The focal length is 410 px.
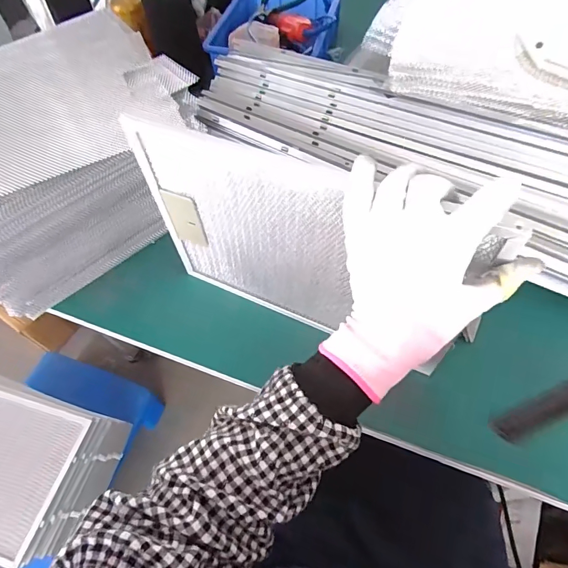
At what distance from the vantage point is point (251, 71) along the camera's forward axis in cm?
59.7

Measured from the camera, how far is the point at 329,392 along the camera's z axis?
1.028 feet

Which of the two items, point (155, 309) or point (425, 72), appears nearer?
point (425, 72)

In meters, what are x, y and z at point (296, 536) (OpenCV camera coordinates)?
(0.016, 0.343, 0.573)

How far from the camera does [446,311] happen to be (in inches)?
11.80

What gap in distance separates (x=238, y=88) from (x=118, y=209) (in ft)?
0.843

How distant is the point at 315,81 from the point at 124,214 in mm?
325

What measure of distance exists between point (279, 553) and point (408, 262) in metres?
0.474

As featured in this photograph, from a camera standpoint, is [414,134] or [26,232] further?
[414,134]

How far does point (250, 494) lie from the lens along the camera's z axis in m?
0.310

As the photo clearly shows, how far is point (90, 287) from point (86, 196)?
0.158 m

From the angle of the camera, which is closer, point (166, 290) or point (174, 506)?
point (174, 506)

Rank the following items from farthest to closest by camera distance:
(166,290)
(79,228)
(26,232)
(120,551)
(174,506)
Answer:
1. (166,290)
2. (79,228)
3. (26,232)
4. (174,506)
5. (120,551)

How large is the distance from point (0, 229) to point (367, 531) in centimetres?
58.8

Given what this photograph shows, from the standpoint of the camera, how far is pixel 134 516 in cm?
29.8

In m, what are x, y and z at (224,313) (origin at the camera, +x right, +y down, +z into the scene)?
(-0.111, 0.053, 0.756)

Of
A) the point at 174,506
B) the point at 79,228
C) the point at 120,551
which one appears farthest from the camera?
the point at 79,228

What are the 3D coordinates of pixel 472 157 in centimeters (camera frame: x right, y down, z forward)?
(26.1, -17.6, 56.7)

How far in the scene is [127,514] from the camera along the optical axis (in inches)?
11.71

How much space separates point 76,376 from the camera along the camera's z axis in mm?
1246

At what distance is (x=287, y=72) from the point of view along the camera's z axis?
583 millimetres

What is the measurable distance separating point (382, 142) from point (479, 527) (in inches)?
19.74

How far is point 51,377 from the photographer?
1.216m
